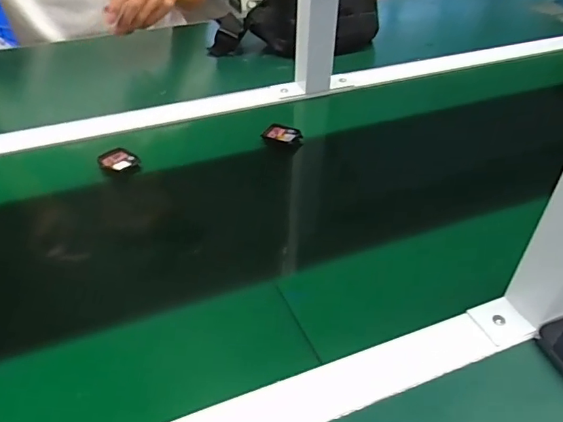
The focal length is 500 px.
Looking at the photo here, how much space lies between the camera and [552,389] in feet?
1.209

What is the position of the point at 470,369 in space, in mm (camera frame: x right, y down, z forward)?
(145, 121, 383)

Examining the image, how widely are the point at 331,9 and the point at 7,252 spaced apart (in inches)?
37.94

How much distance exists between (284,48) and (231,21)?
0.105 m

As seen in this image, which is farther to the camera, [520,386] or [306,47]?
[306,47]

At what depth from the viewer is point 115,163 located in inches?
22.45

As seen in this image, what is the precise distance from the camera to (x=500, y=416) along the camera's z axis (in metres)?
0.366

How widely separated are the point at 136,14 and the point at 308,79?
0.268m

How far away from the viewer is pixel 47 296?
120.3 cm

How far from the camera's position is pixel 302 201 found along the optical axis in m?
0.847

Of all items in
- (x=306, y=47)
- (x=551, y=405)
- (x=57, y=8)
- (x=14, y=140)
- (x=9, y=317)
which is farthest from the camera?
(x=9, y=317)

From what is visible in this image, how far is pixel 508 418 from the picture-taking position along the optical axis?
0.365 m

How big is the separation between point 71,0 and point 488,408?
33.94 inches

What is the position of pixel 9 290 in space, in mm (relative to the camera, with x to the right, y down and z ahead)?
(-640, 186, 1174)

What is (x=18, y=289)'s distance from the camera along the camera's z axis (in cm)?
118.3

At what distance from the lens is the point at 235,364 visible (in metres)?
0.388

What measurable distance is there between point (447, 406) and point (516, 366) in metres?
0.064

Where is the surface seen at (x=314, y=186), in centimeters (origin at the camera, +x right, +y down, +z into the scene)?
(5.4, -4.0, 83.0)

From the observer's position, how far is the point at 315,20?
2.132ft

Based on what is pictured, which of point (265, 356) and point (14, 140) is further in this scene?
point (14, 140)

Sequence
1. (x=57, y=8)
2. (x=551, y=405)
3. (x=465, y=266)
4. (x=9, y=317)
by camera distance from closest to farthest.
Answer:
(x=551, y=405) < (x=465, y=266) < (x=57, y=8) < (x=9, y=317)

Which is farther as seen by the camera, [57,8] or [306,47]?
[57,8]

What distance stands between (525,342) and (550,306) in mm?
35
